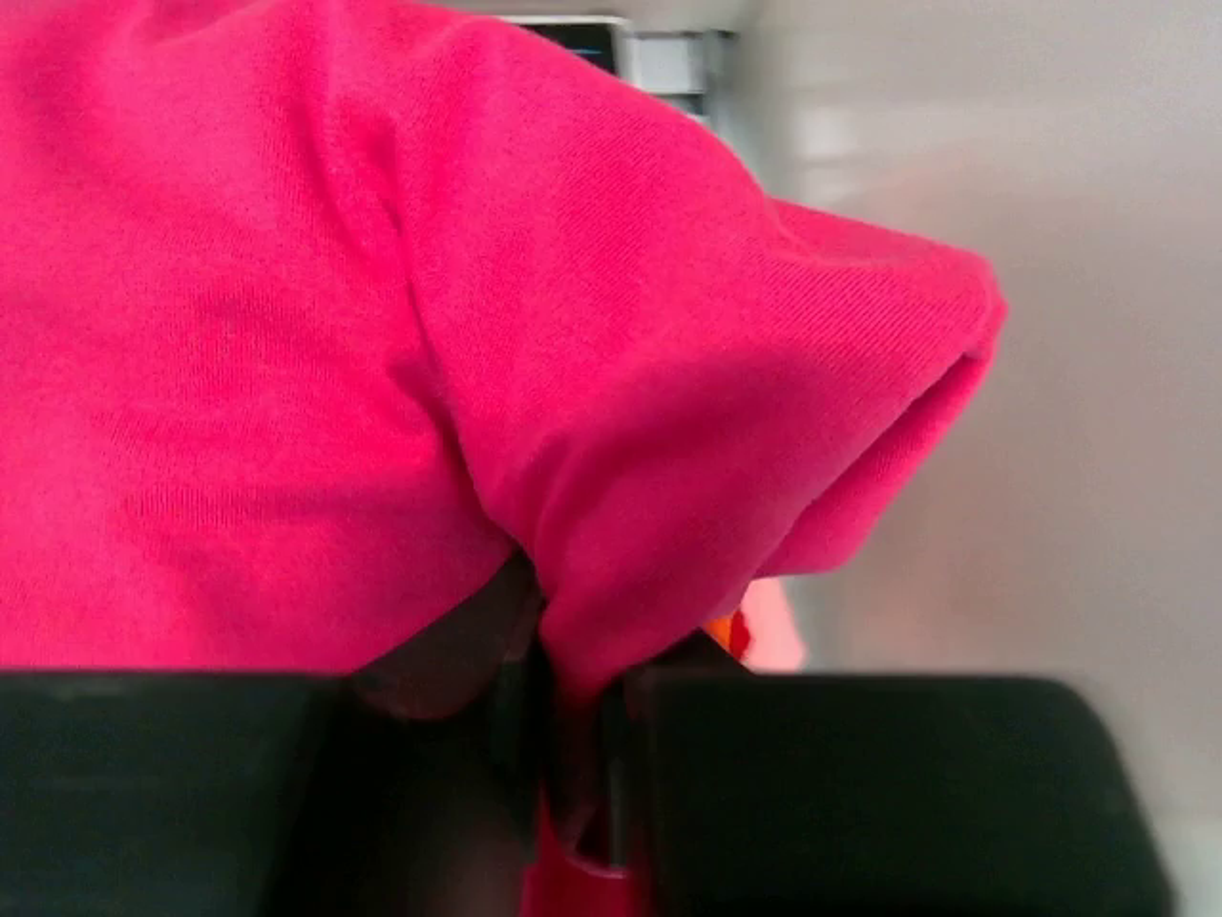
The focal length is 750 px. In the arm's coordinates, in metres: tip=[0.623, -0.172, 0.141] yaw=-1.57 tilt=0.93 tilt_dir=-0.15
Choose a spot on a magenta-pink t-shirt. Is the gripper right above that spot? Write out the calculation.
Magenta-pink t-shirt: at (573, 746)
Where the gripper would land: (579, 553)
Gap right in the picture ≈ -0.009 m
Gap up in the picture ≈ -0.021 m
Picture right, in the arm's axes = (cos(yaw), sin(yaw)) = (cos(-1.57), sin(-1.57)) = (0.001, -1.000)
Picture up, in the arm's axes = (-sin(yaw), cos(yaw)) = (1.000, 0.001)
Move = gap right × picture right + gap up × picture up = -0.009 × (0.001, -1.000) + (-0.021) × (1.000, 0.001) = (-0.021, 0.009) m
Goal = tip + move = (0.623, -0.172) + (-0.021, 0.009) = (0.602, -0.163) m
Distance to move = √((-0.021)² + 0.009²) = 0.023 m
Lined up (within 0.02 m)? 0.023 ≥ 0.02, so no
